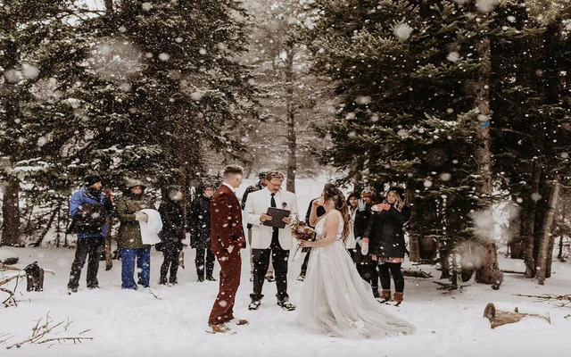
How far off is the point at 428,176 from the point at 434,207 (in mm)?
1053

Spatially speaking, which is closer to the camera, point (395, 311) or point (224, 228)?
point (224, 228)

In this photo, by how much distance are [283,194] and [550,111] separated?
222 inches

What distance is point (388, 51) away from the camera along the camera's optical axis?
24.2 feet

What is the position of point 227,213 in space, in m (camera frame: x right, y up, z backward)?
(-0.80, -0.49, -5.57)

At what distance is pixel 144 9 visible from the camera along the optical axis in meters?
10.8

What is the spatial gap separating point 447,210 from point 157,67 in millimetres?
8721

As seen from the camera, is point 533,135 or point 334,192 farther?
point 533,135

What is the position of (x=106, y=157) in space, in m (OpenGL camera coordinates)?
(-4.46, 0.52, -10.03)

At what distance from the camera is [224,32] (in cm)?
1257

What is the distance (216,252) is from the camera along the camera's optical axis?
18.4ft

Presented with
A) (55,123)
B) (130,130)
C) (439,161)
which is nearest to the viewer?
(439,161)

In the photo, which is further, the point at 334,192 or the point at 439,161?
the point at 439,161

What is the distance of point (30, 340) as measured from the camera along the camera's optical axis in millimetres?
4426

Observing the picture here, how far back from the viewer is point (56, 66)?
10.6m

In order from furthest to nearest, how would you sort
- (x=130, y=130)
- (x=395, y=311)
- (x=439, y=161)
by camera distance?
(x=130, y=130) > (x=439, y=161) > (x=395, y=311)

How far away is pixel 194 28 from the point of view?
12328 millimetres

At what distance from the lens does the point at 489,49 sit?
330 inches

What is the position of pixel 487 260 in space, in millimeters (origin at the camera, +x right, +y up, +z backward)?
(4247, -1716, -8461)

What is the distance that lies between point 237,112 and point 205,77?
223 centimetres

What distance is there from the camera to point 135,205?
815 centimetres

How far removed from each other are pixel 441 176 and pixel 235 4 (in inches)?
384

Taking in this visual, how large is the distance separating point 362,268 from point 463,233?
211cm
